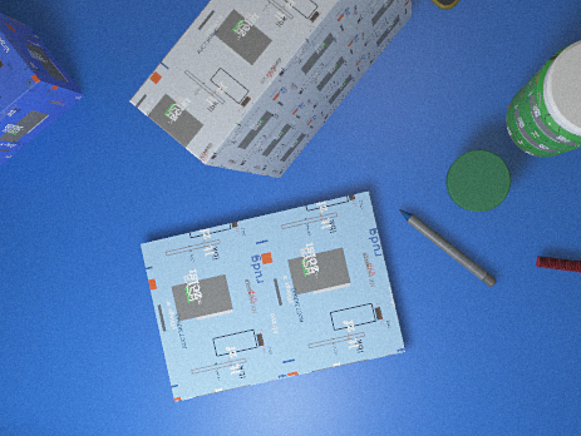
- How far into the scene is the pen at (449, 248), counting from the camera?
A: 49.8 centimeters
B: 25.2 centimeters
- A
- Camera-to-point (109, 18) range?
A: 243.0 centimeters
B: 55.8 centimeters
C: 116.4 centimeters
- B
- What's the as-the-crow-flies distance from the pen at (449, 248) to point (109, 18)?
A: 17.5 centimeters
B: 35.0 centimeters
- B
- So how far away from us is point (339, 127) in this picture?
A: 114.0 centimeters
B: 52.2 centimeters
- B
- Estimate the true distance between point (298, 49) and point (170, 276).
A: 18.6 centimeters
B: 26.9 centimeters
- B
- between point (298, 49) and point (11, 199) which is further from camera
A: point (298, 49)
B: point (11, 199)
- B
